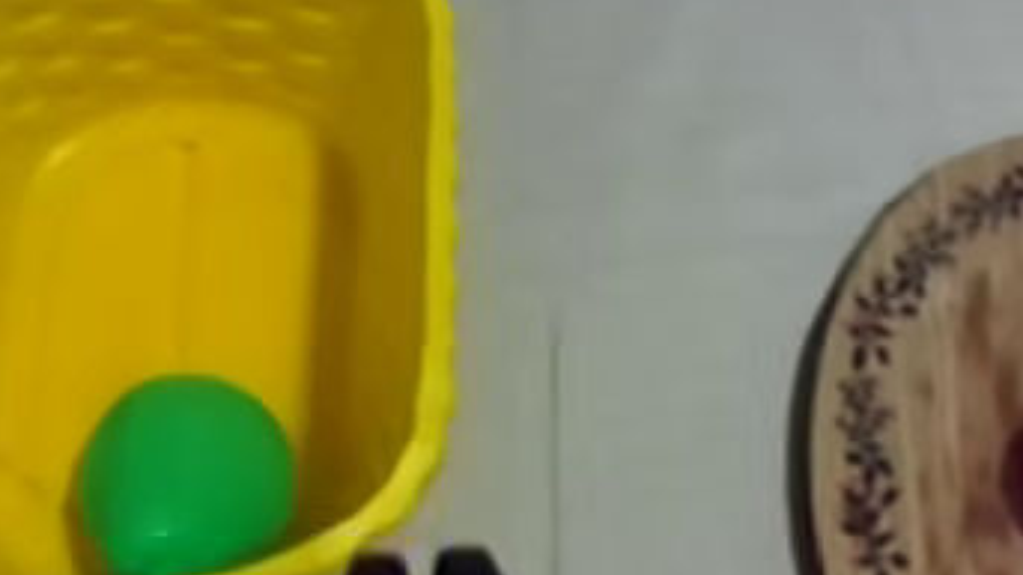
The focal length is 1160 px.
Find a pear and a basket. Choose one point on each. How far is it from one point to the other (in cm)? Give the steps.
Pear: pixel (183, 481), depth ≈ 34.5 cm
Basket: pixel (419, 221), depth ≈ 32.0 cm
Gap in the image plane ≈ 10.4 cm
Depth gap = 34.5 − 32.0 = 2.5 cm
Distance = √(gap in the image plane² + depth gap²) = √(10.4² + 2.5²) = 10.7 cm
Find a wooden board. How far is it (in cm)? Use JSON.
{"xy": [979, 385], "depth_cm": 41.2}
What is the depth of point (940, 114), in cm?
46.5
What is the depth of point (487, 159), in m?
0.455
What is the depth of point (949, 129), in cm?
46.1
